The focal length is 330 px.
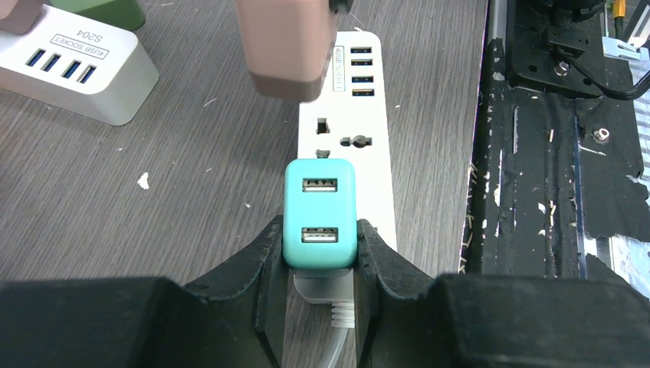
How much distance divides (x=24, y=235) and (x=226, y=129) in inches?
4.80

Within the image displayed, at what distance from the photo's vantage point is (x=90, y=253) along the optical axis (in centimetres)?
17.6

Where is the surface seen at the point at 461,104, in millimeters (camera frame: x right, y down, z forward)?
(96, -57, 232)

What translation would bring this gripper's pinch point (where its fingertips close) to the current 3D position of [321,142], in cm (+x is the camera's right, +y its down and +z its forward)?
(0.1, -4.0, 2.1)

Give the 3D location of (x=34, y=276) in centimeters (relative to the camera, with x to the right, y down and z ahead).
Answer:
(-15.0, 4.7, 17.0)

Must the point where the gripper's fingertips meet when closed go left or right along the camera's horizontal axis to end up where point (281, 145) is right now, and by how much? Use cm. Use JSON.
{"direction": "left", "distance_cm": 2.5}

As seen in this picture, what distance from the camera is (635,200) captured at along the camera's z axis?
0.209 meters

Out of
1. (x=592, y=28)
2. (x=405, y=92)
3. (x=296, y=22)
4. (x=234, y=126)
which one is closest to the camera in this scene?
(x=296, y=22)

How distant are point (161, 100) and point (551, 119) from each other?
0.267 meters

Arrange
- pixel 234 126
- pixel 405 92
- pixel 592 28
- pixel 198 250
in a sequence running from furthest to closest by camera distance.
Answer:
pixel 592 28 > pixel 405 92 > pixel 234 126 > pixel 198 250

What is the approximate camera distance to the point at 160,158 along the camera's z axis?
0.653 feet

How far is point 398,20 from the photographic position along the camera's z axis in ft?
0.845

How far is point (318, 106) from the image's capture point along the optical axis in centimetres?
18.0

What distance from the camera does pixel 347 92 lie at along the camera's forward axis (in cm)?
18.4

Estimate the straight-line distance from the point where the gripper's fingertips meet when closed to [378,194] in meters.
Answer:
0.034

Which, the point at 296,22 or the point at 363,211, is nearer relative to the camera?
the point at 296,22

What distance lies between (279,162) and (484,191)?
0.426ft

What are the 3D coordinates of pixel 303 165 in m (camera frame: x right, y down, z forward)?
(-0.007, -0.007, 0.120)

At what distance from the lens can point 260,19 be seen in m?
0.097

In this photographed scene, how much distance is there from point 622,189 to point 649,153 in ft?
0.134

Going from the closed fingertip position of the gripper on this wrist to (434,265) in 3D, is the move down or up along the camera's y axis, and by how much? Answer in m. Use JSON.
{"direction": "down", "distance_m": 0.027}

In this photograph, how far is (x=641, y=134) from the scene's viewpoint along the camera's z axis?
22.9cm

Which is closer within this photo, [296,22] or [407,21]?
[296,22]

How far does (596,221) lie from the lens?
0.665 feet

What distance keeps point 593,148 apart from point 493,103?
71 mm

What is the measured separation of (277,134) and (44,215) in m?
0.138

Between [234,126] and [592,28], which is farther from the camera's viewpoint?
[592,28]
